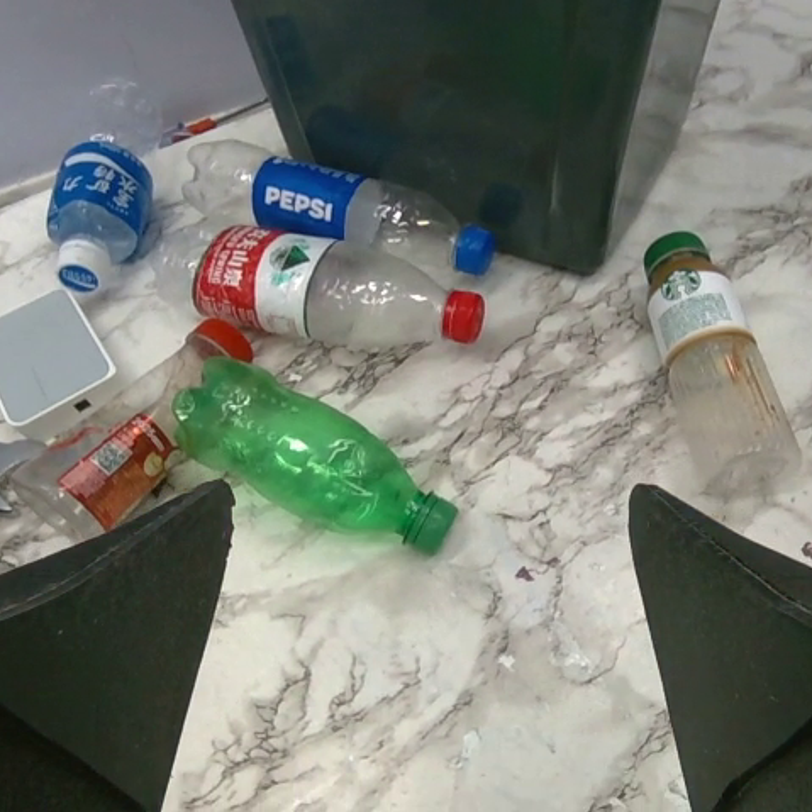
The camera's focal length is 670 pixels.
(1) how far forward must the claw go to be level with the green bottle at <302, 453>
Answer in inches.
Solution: 4.8 inches
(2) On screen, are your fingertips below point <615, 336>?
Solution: yes
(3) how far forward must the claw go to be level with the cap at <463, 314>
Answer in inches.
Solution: 8.7 inches
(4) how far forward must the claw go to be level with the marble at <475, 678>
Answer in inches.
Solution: 1.1 inches
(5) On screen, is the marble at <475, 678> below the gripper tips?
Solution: yes
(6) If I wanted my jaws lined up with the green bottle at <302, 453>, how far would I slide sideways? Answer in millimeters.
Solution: 73 millimeters left
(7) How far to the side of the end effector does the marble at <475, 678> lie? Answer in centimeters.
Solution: 1.4 centimeters right
